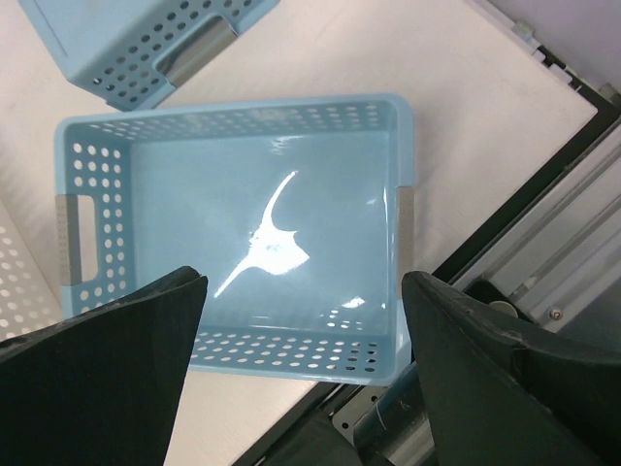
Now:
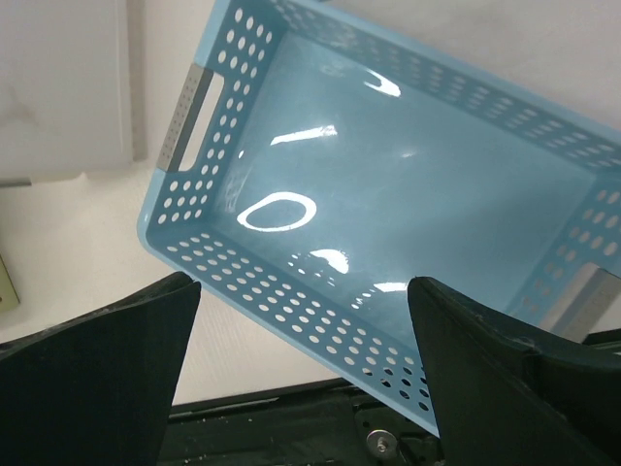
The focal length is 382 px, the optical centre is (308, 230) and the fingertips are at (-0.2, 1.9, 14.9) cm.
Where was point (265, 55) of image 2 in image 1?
[121, 168]
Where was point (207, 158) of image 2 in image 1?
[107, 263]
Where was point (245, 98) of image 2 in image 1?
[121, 205]
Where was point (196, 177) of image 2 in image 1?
[104, 281]
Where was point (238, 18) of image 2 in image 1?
[78, 150]
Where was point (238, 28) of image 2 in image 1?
[82, 157]
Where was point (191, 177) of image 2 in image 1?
[99, 283]
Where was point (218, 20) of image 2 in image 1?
[61, 158]
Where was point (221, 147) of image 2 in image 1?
[118, 250]
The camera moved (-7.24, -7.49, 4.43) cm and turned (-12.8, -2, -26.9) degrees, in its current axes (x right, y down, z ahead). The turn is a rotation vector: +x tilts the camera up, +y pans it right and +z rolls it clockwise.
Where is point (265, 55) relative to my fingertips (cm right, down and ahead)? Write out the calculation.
Match in image 1: (121, 168)
Lens distortion: small
Corrected for the turn = (121, 168) rotated by (12.8, 2, 26.9) degrees = (193, -3)
Disparity in x = 193 - 265 = -72 px
Pixels from centre = 193 - 308 = -115 px
Depth = (focal length * move right - pixels from centre * move ahead) / disparity = (382 * (-7.24) - (-115) * 4.43) / (-72) = (-2765.68 - (-509.45)) / (-72) = -2256.23 / (-72) = 31.3 cm
Right of the camera = (x - centre x) * depth / focal length = (265 - 308) * 31.3 / 382 = -3.5 cm
Down from the camera = (y - centre y) * depth / focal length = (55 - 230) * 31.3 / 382 = -14.3 cm
From the fingertips = (right, down, depth) - fingertips = (-3.5, -14.3, 31.3) - (-0.2, 1.9, 14.9) = (-3.3, -16.2, 16.4) cm
Is that point where the fingertips would close? no
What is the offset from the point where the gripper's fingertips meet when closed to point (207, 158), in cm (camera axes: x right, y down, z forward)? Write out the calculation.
Match in image 1: (107, 263)
Lens distortion: small
Corrected for the turn = (107, 263) rotated by (12.8, 2, 26.9) degrees = (144, 87)
Disparity in y = 87 - 158 = -71 px
Pixels from centre = 87 - 230 = -143 px
Depth = (focal length * move down - pixels from centre * move ahead) / disparity = (382 * (-7.49) - (-143) * 4.43) / (-71) = (-2861.18 - (-633.49)) / (-71) = -2227.69 / (-71) = 31.4 cm
Right of the camera = (x - centre x) * depth / focal length = (207 - 308) * 31.4 / 382 = -8.3 cm
Down from the camera = (y - centre y) * depth / focal length = (158 - 230) * 31.4 / 382 = -5.9 cm
From the fingertips = (right, down, depth) - fingertips = (-8.3, -5.9, 31.4) - (-0.2, 1.9, 14.9) = (-8.1, -7.8, 16.5) cm
Is that point where the fingertips would close? no
